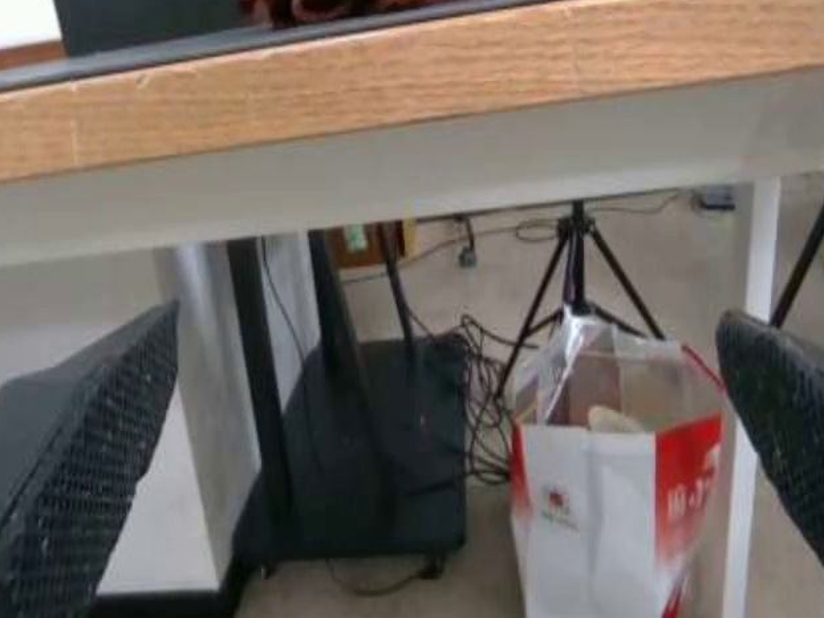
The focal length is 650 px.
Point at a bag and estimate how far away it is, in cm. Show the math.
Location: (621, 520)
Edges: (512, 461), (703, 517)
Apparent span = √((703 − 512)² + (517 − 461)²) = 199 px
Physical span ≈ 27.3 cm
Distance from the camera = focal length × physical span ÷ apparent span = 650 × 27.3 ÷ 199 = 89.2 cm
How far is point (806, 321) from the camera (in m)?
1.639
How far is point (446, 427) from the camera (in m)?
1.329
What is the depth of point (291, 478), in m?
1.217
